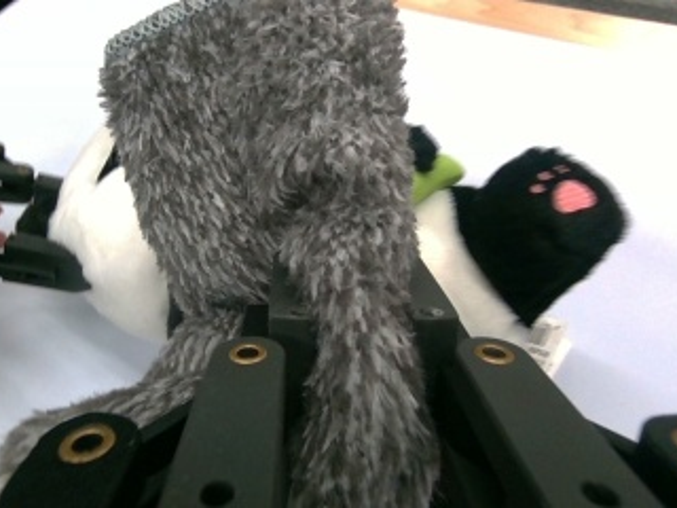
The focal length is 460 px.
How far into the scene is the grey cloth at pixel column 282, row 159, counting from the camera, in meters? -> 0.090 meters.
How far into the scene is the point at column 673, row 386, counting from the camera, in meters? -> 0.221 meters.
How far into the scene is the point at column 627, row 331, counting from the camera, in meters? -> 0.236 meters.
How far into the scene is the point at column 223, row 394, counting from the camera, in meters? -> 0.063 meters.
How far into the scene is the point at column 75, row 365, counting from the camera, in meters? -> 0.255 meters.
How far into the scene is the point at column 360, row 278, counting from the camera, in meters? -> 0.079 meters.
